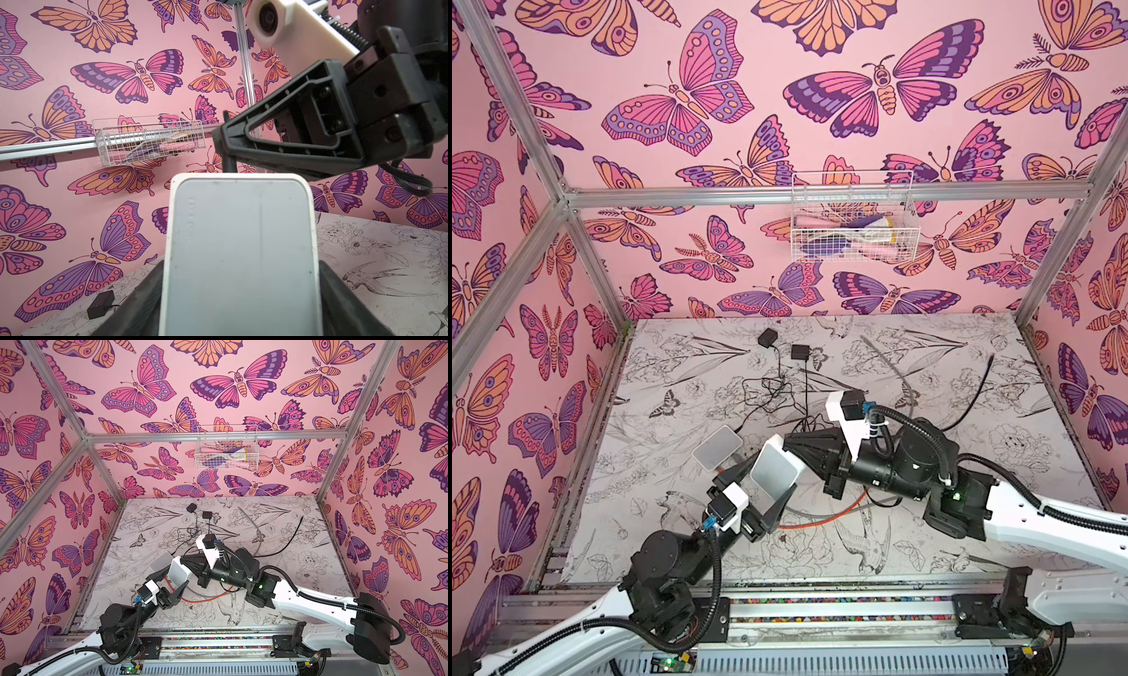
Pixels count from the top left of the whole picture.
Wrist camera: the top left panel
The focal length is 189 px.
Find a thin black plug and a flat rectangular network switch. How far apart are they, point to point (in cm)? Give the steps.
Thin black plug: pixel (231, 163), depth ≈ 10.4 cm
Flat rectangular network switch: pixel (241, 232), depth ≈ 8.9 cm
Gap across the image ≈ 3.1 cm
Depth gap = 10.4 - 8.9 = 1.5 cm
Distance = sqrt(gap across the image^2 + depth gap^2) = sqrt(3.1^2 + 1.5^2) = 3.4 cm
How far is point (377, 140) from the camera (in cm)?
10.1
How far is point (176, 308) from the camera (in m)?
0.08
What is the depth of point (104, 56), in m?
0.59
